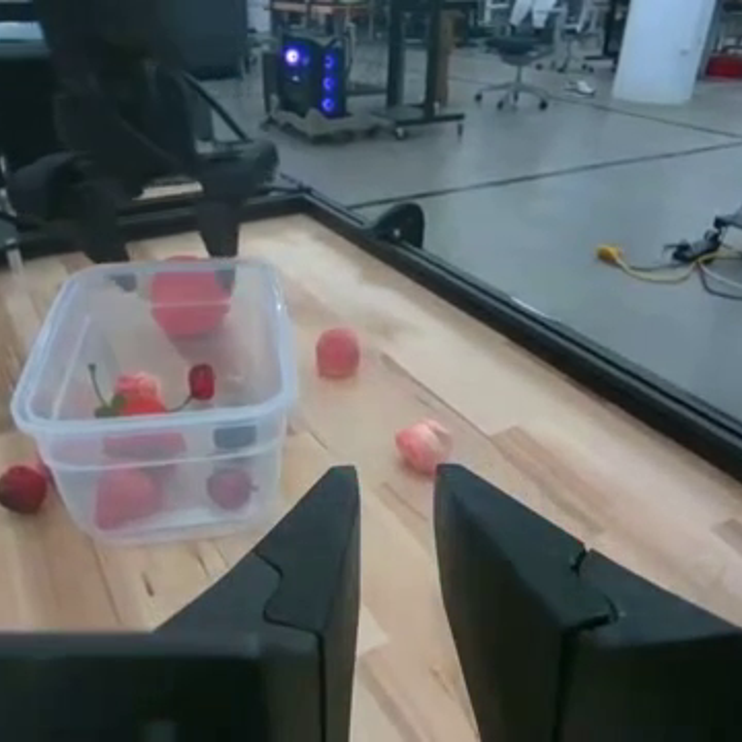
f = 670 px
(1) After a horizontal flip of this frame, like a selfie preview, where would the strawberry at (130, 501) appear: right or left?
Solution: right
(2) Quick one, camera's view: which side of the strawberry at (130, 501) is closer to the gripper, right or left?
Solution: right
